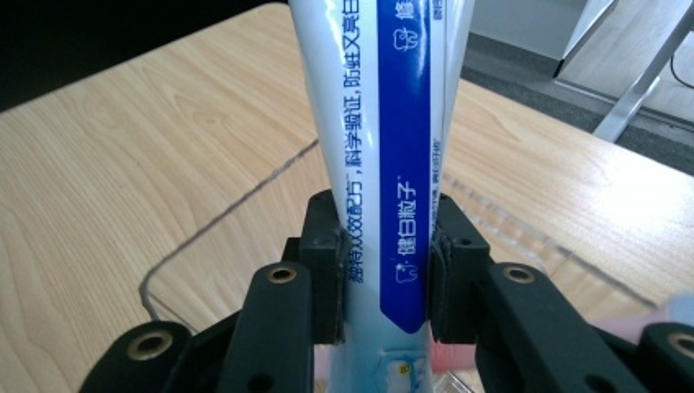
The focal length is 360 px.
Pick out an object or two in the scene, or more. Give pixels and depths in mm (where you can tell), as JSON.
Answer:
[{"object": "toothpaste tube", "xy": [385, 130], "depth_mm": 73}, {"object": "bench", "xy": [131, 154], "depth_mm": 295}, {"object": "clear container", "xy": [236, 203]}]

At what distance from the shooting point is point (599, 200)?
0.805 feet

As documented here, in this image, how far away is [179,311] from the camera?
20.6 cm

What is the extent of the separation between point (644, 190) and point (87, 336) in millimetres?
369

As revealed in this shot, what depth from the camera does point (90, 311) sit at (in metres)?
0.208

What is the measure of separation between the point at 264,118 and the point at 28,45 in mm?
378

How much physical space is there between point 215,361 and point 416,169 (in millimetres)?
54

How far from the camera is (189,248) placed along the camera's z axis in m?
0.234

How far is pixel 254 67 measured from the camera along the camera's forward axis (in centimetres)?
37.3

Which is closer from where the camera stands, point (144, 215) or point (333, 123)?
point (333, 123)

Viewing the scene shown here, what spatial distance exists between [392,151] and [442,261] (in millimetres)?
26

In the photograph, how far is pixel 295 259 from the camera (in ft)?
0.273

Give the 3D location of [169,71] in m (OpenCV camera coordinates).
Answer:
(-0.188, -0.133, 0.376)

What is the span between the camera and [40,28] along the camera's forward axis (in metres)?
0.451

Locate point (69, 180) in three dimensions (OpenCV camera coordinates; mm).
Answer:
(-218, -12, 278)

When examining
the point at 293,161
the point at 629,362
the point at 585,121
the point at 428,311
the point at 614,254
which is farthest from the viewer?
the point at 585,121

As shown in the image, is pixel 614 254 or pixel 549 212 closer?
pixel 614 254

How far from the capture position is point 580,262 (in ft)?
0.707
